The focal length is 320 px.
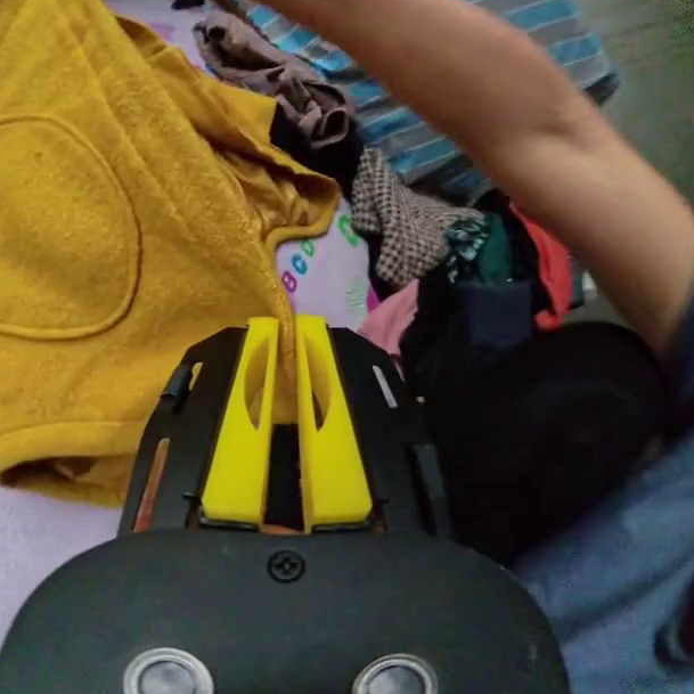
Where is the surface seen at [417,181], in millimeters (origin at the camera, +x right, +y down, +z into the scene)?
(272, -575, 1049)

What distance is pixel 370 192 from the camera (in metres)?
0.82

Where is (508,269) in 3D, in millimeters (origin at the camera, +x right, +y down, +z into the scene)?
(568, -253, 1033)

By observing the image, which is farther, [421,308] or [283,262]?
[421,308]

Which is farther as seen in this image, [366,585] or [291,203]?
[291,203]

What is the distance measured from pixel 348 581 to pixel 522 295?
1.02 m

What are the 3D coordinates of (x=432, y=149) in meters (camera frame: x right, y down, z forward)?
(0.309, -0.632, 0.929)

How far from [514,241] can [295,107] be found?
0.83m

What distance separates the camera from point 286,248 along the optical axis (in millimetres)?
569

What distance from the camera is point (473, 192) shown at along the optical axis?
108.0 cm

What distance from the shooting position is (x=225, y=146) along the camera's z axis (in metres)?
0.45

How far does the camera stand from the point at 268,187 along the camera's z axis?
510mm

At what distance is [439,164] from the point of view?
967mm

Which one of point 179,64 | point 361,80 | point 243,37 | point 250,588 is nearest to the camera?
point 250,588

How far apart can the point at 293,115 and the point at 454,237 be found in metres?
0.55

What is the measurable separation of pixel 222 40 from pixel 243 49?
55 millimetres

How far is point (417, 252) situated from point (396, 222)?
9.2cm

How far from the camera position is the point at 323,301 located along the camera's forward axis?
623 mm

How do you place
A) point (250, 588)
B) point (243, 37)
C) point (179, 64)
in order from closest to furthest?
1. point (250, 588)
2. point (179, 64)
3. point (243, 37)

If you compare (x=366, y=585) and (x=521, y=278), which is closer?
(x=366, y=585)

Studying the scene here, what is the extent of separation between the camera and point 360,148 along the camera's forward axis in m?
0.81

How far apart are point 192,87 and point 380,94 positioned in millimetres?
666

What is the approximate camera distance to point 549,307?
1086 millimetres
